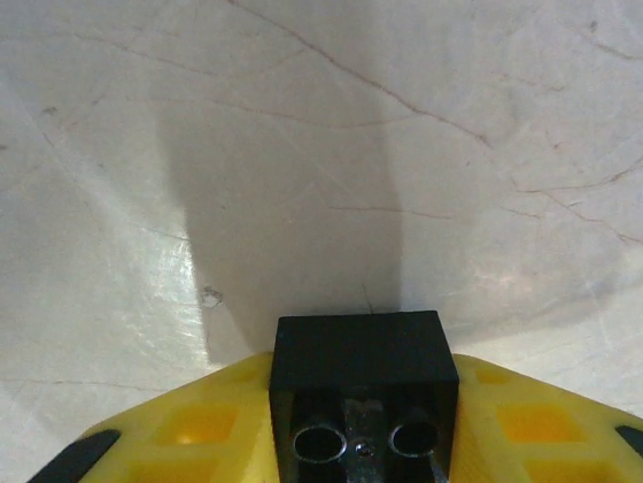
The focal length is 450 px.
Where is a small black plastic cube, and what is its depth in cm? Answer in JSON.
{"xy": [363, 384], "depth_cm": 7.7}
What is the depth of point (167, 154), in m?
0.08
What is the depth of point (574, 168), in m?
0.09
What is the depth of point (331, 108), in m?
0.08
